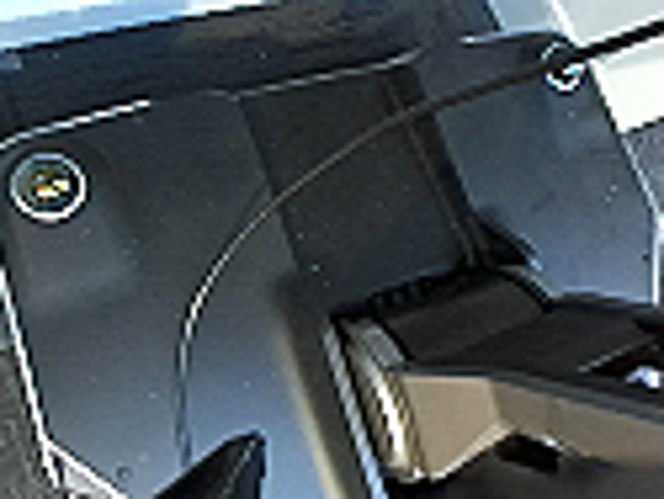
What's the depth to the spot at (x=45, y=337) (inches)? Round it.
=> 14 in.
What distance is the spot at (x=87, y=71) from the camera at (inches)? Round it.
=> 25 in.
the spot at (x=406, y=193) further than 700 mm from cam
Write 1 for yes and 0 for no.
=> 0
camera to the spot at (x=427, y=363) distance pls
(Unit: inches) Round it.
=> 12 in.
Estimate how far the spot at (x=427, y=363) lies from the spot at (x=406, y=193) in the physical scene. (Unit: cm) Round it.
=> 24 cm.
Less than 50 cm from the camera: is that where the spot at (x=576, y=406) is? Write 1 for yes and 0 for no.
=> 1
